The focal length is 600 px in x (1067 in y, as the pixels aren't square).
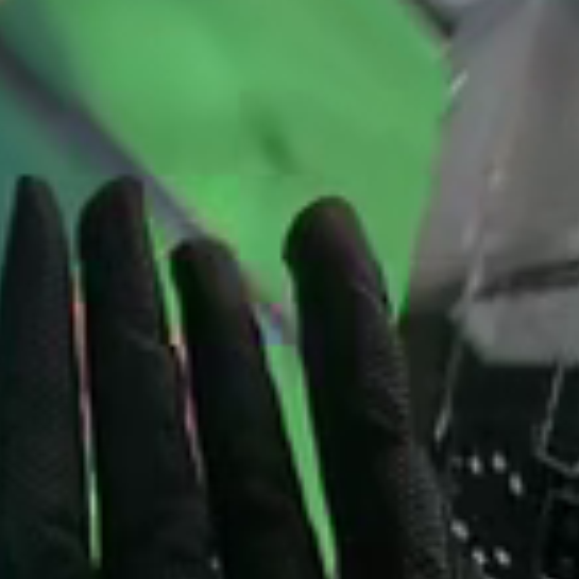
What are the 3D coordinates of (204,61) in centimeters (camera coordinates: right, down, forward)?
(-20.1, -30.0, 141.0)

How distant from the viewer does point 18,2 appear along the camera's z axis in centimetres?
87.3

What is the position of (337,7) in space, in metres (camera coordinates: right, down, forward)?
(0.121, -0.411, 1.599)

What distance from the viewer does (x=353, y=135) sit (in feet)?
5.25

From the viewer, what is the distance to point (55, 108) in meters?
0.43

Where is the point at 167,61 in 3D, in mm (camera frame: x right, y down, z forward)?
(-282, -293, 1372)

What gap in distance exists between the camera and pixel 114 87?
4.360 ft

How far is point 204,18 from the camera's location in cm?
140.9

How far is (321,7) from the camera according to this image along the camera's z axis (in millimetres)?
1571

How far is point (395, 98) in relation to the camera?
66.37 inches

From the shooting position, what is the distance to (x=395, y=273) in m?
1.64

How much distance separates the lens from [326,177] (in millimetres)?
1544
